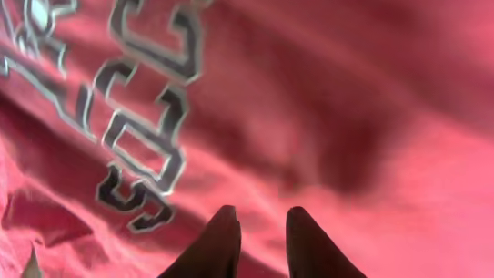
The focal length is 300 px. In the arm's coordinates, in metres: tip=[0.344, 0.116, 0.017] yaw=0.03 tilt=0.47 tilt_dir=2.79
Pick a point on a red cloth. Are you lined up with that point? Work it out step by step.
Red cloth: at (367, 97)
Where the gripper would land: (290, 183)
Offset right in the image: about 0.026 m
Offset up in the image: about 0.037 m
Image right, in the arm's axes = (cos(yaw), sin(yaw)) = (cos(0.03), sin(0.03)) = (1.000, 0.030)
Image up, in the arm's axes = (-sin(yaw), cos(yaw)) = (-0.030, 1.000)
Move = offset right * image right + offset up * image up = 0.026 * (1.000, 0.030) + 0.037 * (-0.030, 1.000) = (0.025, 0.038) m
Target = tip + move = (0.344, 0.116) + (0.025, 0.038) = (0.369, 0.154) m
Distance to move = sqrt(0.025^2 + 0.038^2) = 0.045 m
Lined up (within 0.02 m)? 0.045 >= 0.02, so no
